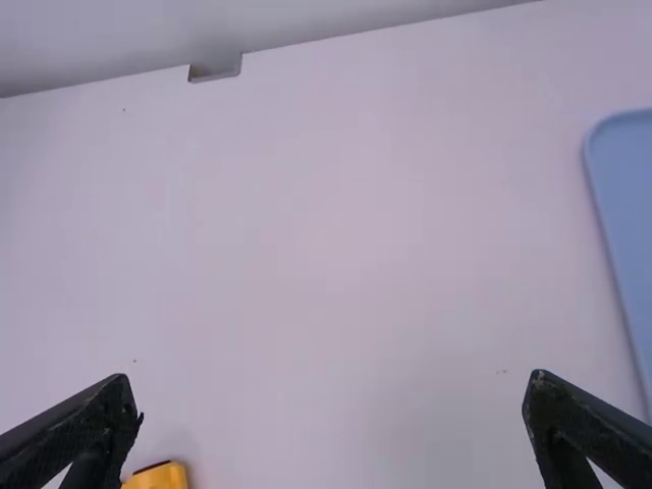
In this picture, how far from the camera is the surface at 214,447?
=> 30.4 centimeters.
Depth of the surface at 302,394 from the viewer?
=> 30.4 centimeters.
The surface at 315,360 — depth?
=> 31.1 centimeters.
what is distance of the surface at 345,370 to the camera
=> 30.3 centimeters.
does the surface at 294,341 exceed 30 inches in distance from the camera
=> No.
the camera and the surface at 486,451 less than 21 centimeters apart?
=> No.
